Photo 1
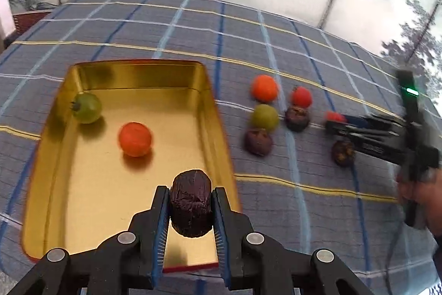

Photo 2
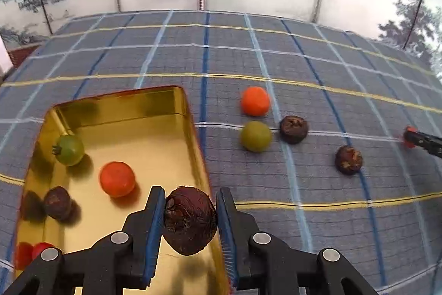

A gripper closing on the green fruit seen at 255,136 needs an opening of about 3.7 cm.
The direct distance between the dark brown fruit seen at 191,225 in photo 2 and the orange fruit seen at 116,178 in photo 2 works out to 13.0 cm.
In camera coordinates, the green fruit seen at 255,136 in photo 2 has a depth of 25.0 cm.
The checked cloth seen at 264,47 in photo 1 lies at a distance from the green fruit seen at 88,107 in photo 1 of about 36.6 cm.
